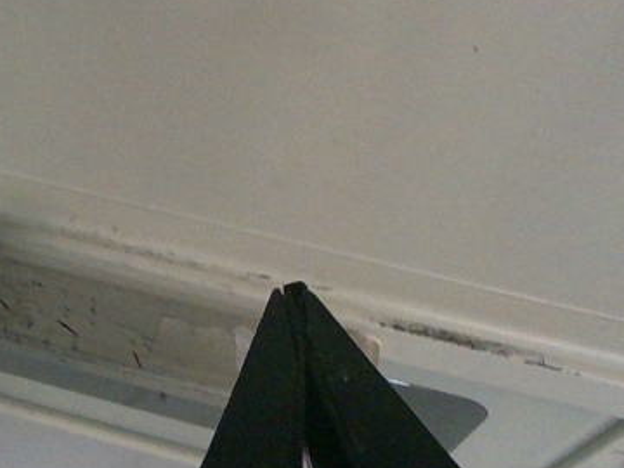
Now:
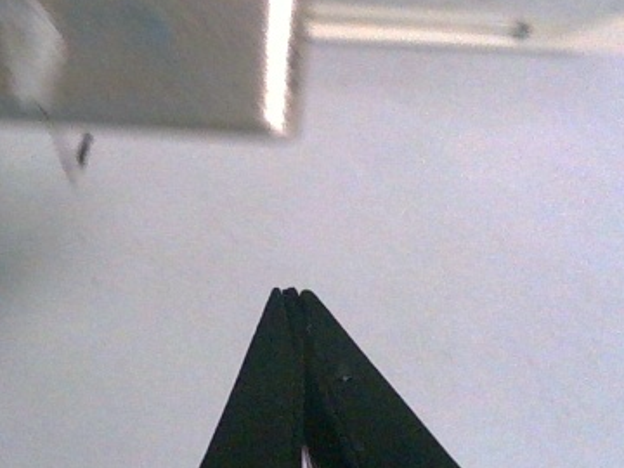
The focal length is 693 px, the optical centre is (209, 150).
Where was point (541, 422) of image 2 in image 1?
out of view
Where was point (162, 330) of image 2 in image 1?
out of view
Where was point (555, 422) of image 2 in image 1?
out of view
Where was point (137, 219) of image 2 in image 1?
out of view
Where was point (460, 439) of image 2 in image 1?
out of view
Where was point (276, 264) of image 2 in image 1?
out of view
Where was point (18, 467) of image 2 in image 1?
out of view
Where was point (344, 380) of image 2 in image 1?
on the gripper
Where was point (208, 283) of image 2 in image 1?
out of view
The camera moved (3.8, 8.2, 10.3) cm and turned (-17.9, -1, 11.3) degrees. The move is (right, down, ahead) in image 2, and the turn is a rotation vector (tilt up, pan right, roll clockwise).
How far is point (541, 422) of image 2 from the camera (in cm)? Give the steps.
Match in image 1: out of view, so can't triangulate
Depth by eye ≈ 21.8 cm
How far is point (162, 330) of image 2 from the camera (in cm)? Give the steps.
Match in image 1: out of view, so can't triangulate
Depth by eye ≈ 23.4 cm
